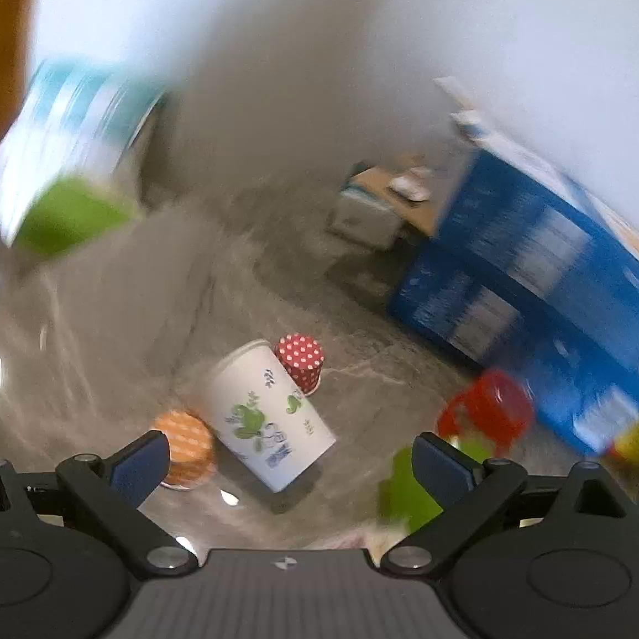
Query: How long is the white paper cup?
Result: 8.0 centimeters
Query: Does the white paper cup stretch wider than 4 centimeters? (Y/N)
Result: Y
